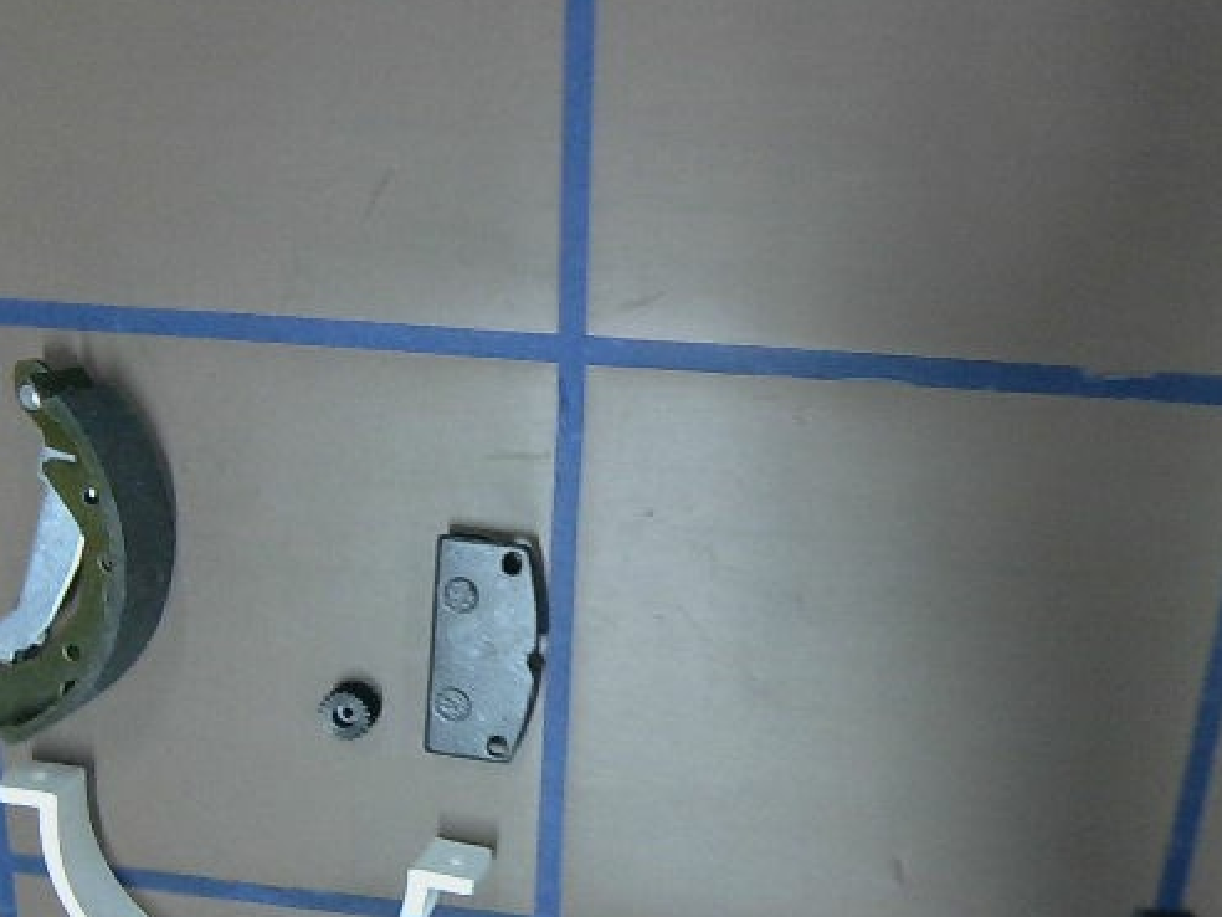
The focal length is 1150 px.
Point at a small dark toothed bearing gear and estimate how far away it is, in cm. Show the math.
Position in the image: (351, 707)
Edge pixels: (329, 731), (374, 686)
Span in the image = sqrt((374 - 329)**2 + (731 - 686)**2) = 64 px
Real span ~ 2.4 cm
Distance = focal length * real span / span in the image = 1150 * 2.4 / 64 = 43.1 cm
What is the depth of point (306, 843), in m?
0.48
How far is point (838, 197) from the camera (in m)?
0.39
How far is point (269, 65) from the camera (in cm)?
39.4
